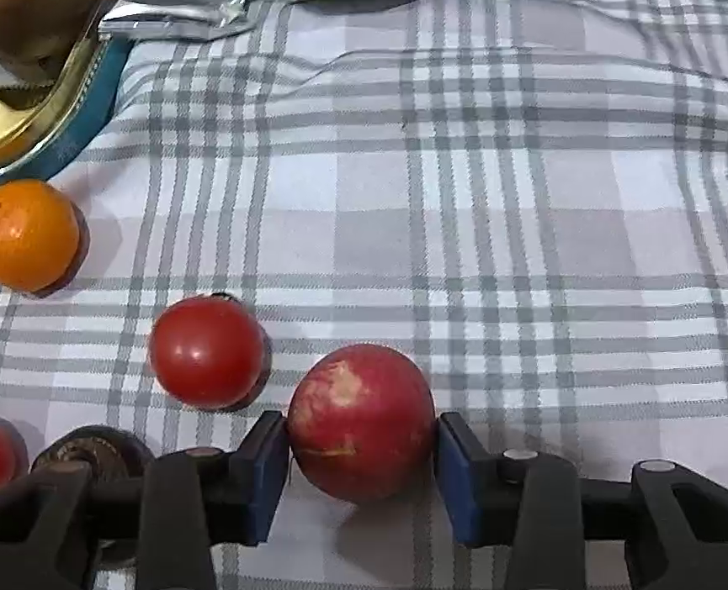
Do you have the round red radish in sight? Reply YES or NO. Answer: YES
does the spot at (218,145) sit further than 50 centimeters away from the lens
Reply YES or NO. Answer: NO
What's the distance to the soft checked cloth near (602,193) from the camera position? Roughly is fine. Not visible? Then just say "unknown". Answer: The camera is 20 centimeters from the soft checked cloth near (602,193).
